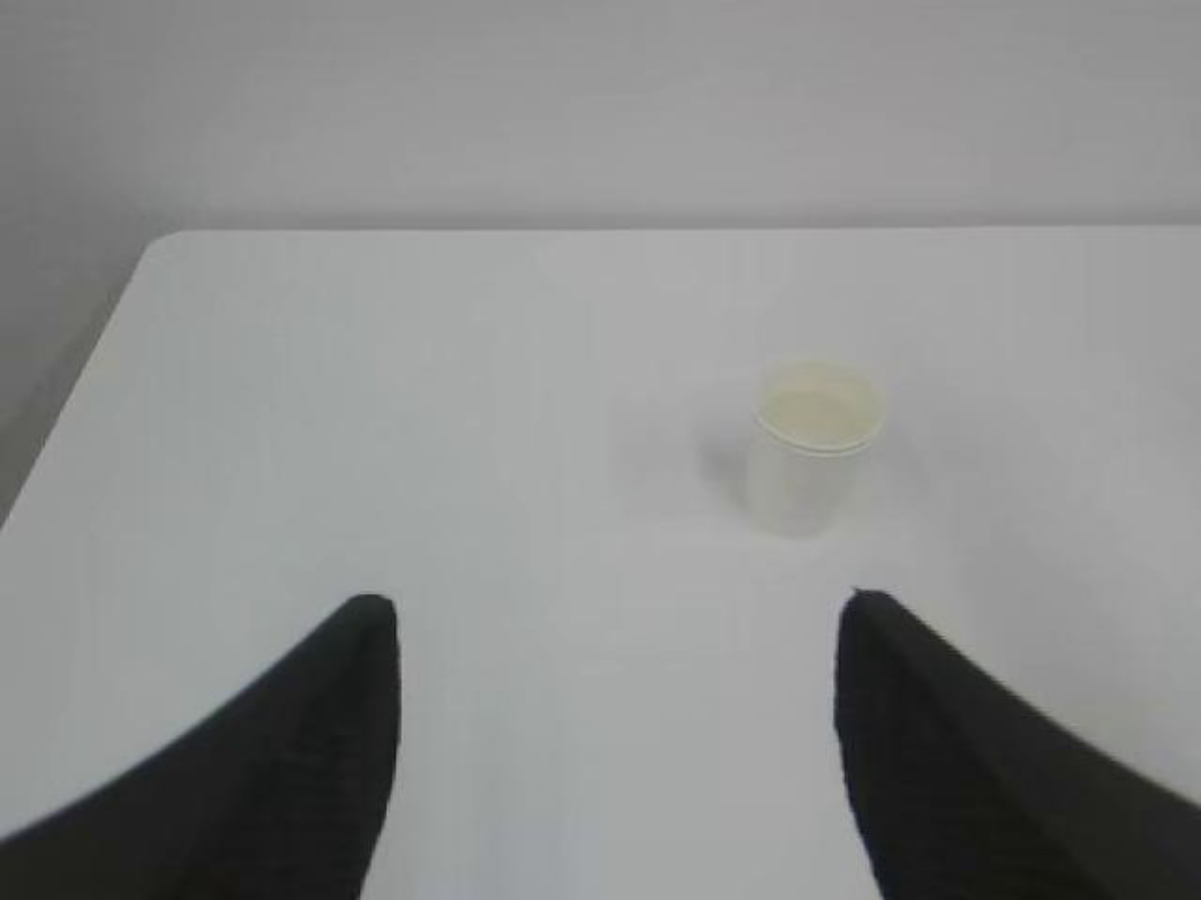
width of the cup? A rough figure will do.
Answer:
0.06 m
Tell me the actual length of the cup. A rough figure will do.
Answer:
0.10 m
